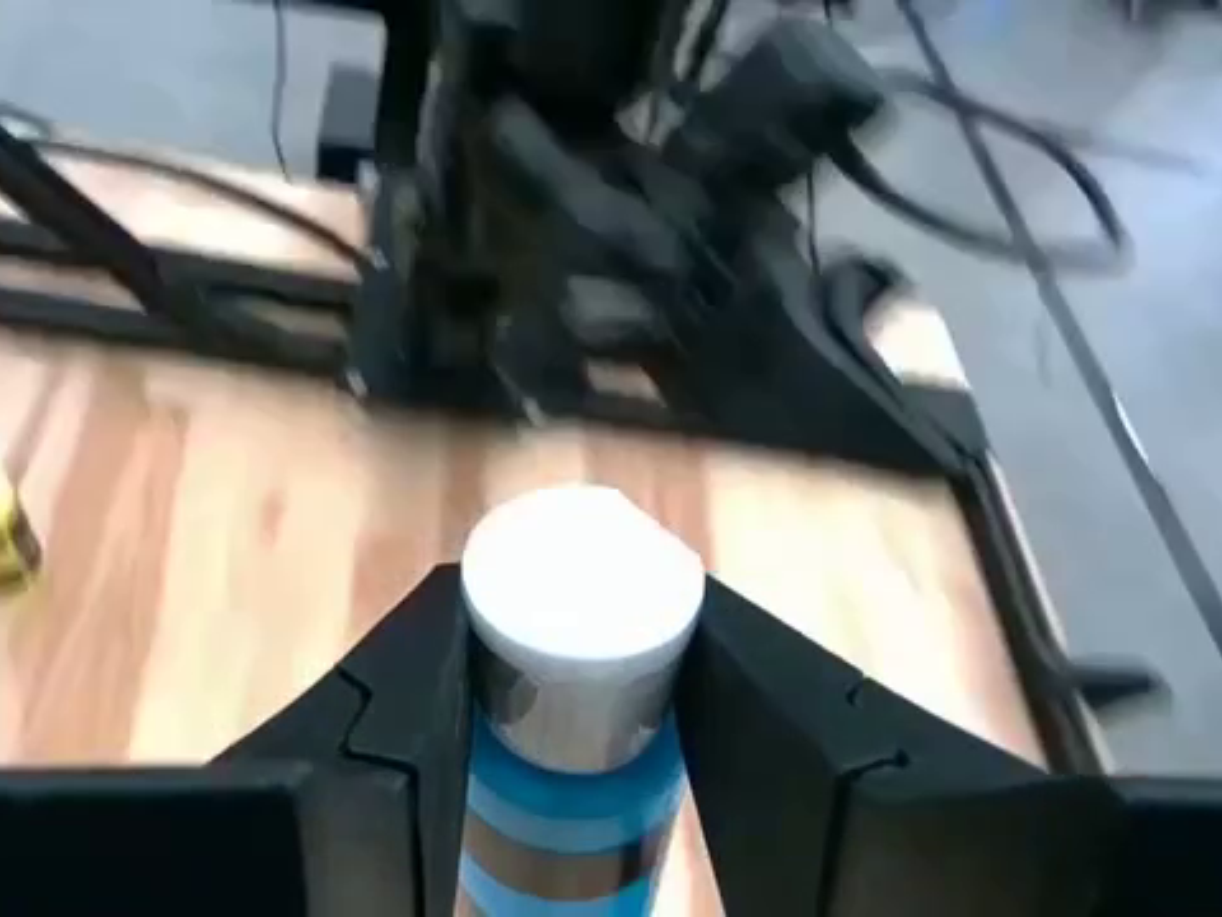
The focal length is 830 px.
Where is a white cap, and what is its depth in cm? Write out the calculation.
Position in the image: (584, 582)
Endpoints: (523, 756), (612, 490)
Apparent span = sqrt((612 - 523)^2 + (756 - 490)^2) = 280 px
True span ≈ 3.4 cm
Depth = focal length * true span / apparent span = 830 * 3.4 / 280 = 10.1 cm
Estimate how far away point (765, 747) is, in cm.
7.3
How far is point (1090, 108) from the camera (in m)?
2.87
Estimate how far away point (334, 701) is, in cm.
6.9
